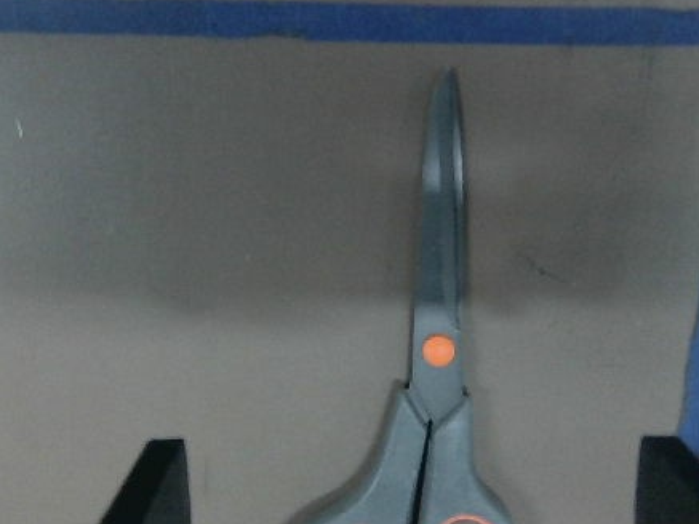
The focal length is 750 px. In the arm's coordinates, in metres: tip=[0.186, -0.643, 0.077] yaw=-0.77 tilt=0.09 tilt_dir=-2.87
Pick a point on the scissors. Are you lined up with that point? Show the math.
Scissors: at (418, 489)
Going straight down, the gripper lands at: (412, 325)
Offset right in the picture: about 0.002 m
Offset up in the picture: about -0.057 m
Picture right, in the arm's axes = (cos(yaw), sin(yaw)) = (cos(-0.77), sin(-0.77)) = (0.718, -0.696)
Picture up, in the arm's axes = (-sin(yaw), cos(yaw)) = (0.696, 0.718)
Move = offset right * picture right + offset up * picture up = 0.002 * (0.718, -0.696) + (-0.057) * (0.696, 0.718) = (-0.038, -0.042) m
Target = tip + move = (0.186, -0.643) + (-0.038, -0.042) = (0.148, -0.685) m
Distance to move = sqrt((-0.038)^2 + (-0.042)^2) = 0.057 m
Lined up (within 0.02 m)? 0.057 >= 0.02, so no
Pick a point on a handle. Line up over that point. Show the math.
Handle: at (375, 505)
Going straight down, the gripper lands at: (412, 325)
Offset right in the picture: about -0.012 m
Offset up in the picture: about -0.059 m
Picture right, in the arm's axes = (cos(yaw), sin(yaw)) = (cos(-0.77), sin(-0.77)) = (0.718, -0.696)
Picture up, in the arm's axes = (-sin(yaw), cos(yaw)) = (0.696, 0.718)
Move = offset right * picture right + offset up * picture up = -0.012 * (0.718, -0.696) + (-0.059) * (0.696, 0.718) = (-0.050, -0.034) m
Target = tip + move = (0.186, -0.643) + (-0.050, -0.034) = (0.136, -0.677) m
Distance to move = sqrt((-0.050)^2 + (-0.034)^2) = 0.060 m
Lined up before the move (within 0.02 m)? 0.060 >= 0.02, so no
